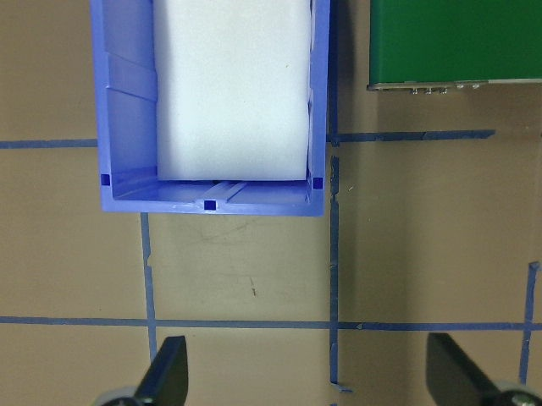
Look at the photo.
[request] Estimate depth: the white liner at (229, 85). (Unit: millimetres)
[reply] 435
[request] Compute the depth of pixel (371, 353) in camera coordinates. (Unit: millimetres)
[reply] 504
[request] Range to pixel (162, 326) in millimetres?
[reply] 523
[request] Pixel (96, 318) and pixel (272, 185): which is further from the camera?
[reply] pixel (96, 318)
